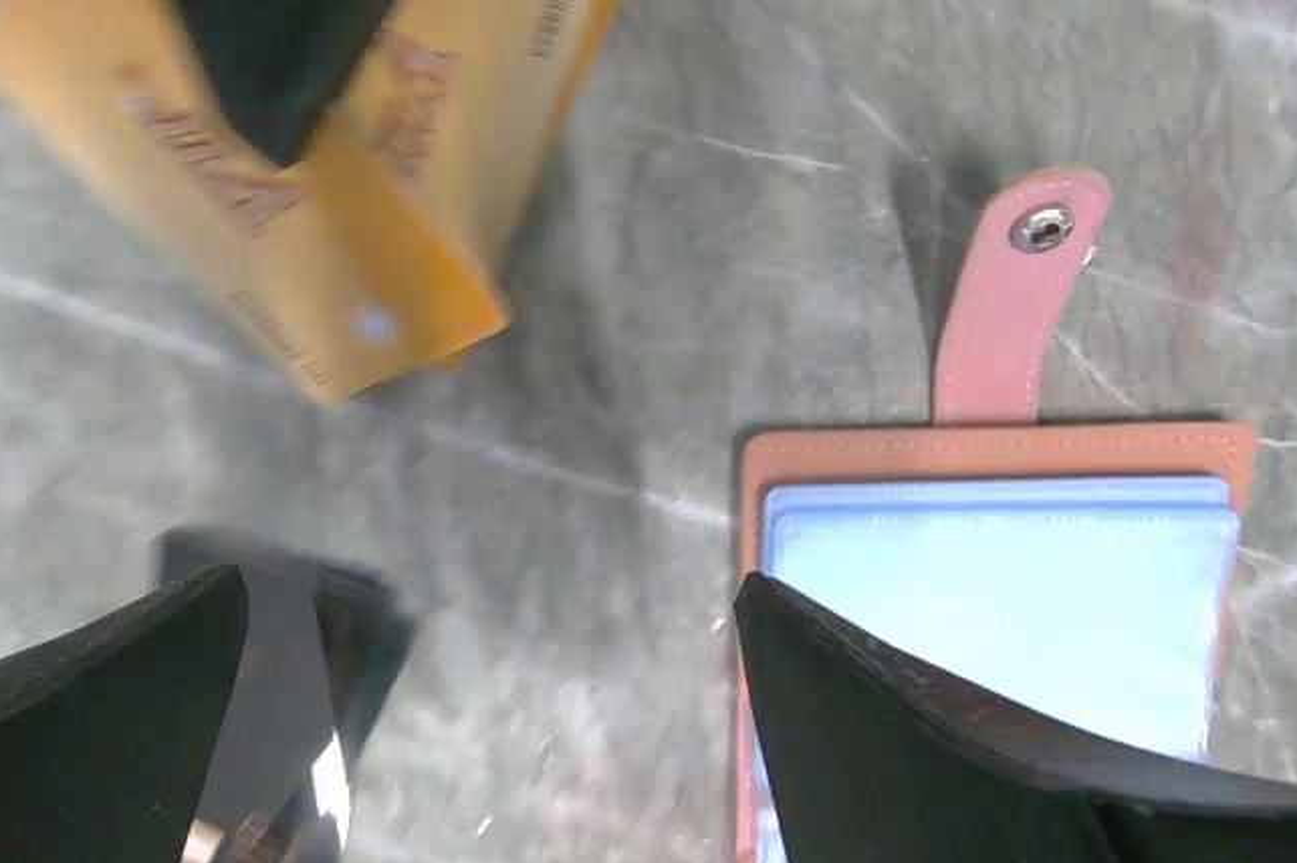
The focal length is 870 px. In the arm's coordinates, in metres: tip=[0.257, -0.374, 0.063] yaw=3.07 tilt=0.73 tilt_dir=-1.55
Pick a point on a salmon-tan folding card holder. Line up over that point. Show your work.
Salmon-tan folding card holder: pixel (987, 448)
Going straight down, the gripper lands at: (515, 532)
Offset right in the picture: about 0.100 m
Offset up in the picture: about 0.022 m
Picture right, in the arm's axes = (cos(yaw), sin(yaw)) = (cos(3.07), sin(3.07)) = (-0.997, 0.072)
Picture up, in the arm's axes = (-sin(yaw), cos(yaw)) = (-0.072, -0.997)
Move = offset right * picture right + offset up * picture up = 0.100 * (-0.997, 0.072) + 0.022 * (-0.072, -0.997) = (-0.101, -0.015) m
New position = tip + move = (0.257, -0.374) + (-0.101, -0.015) = (0.156, -0.389) m
Distance to move = sqrt((-0.101)^2 + (-0.015)^2) = 0.102 m
Lined up to begin with (within 0.02 m)? 0.102 >= 0.02, so no
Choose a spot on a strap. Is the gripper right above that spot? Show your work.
Strap: pixel (1033, 240)
Going straight down, the gripper lands at: (515, 532)
Offset right in the picture: about 0.097 m
Offset up in the picture: about 0.062 m
Picture right, in the arm's axes = (cos(yaw), sin(yaw)) = (cos(3.07), sin(3.07)) = (-0.997, 0.072)
Picture up, in the arm's axes = (-sin(yaw), cos(yaw)) = (-0.072, -0.997)
Move = offset right * picture right + offset up * picture up = 0.097 * (-0.997, 0.072) + 0.062 * (-0.072, -0.997) = (-0.101, -0.055) m
New position = tip + move = (0.257, -0.374) + (-0.101, -0.055) = (0.156, -0.429) m
Distance to move = sqrt((-0.101)^2 + (-0.055)^2) = 0.115 m
Lined up (within 0.02 m)? 0.115 >= 0.02, so no
